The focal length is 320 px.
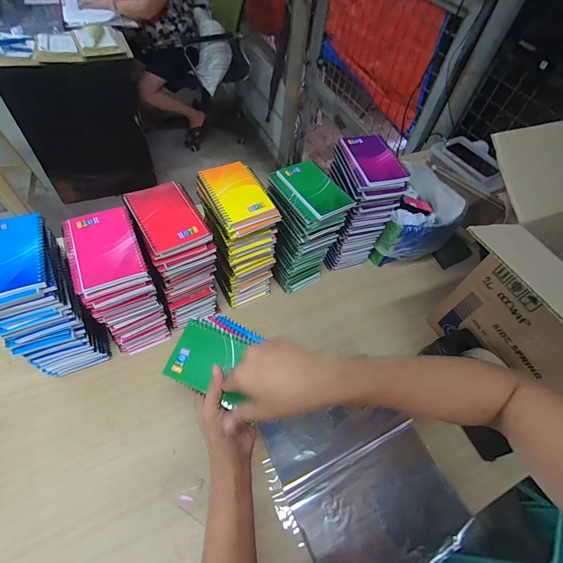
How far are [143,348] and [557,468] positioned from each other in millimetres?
611

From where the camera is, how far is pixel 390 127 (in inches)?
57.79

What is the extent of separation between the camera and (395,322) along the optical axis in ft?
2.372

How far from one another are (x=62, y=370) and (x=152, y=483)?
9.79 inches

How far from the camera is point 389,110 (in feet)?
4.680

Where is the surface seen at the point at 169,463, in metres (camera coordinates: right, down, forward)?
(-0.184, 0.297, 0.520)

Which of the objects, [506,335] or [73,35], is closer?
[506,335]

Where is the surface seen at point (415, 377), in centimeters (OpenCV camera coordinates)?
(13.7, 9.9, 33.6)

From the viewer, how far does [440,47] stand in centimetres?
112.6

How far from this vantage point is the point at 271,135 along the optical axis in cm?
268.4

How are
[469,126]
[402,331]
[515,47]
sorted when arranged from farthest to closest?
[469,126] → [515,47] → [402,331]

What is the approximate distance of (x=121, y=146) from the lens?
2077 millimetres

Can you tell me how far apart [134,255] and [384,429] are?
501 millimetres

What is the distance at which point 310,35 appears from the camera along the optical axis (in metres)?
1.809

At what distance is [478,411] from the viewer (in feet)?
1.074

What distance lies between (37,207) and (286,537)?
2.700 metres

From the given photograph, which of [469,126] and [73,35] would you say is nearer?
[469,126]

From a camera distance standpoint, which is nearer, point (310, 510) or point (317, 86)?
point (310, 510)

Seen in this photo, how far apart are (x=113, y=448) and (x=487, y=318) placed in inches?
27.19

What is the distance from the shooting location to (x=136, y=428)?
549mm

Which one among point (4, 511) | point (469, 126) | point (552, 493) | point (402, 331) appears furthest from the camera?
point (469, 126)

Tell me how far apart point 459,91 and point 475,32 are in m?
0.157

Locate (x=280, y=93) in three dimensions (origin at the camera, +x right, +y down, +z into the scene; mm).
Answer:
(-14, -1360, 2309)
